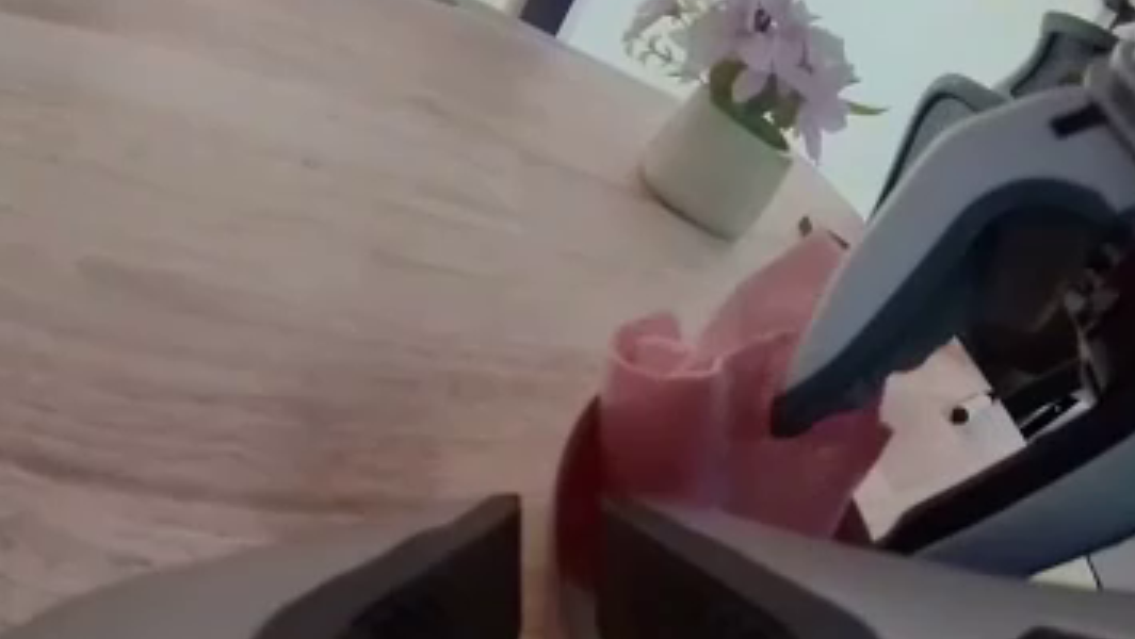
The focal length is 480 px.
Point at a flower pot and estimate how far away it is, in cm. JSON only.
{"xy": [720, 138], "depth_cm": 32.3}
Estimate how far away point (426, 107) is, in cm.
29.6
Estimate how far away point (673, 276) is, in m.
0.29
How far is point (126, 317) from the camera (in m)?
0.12
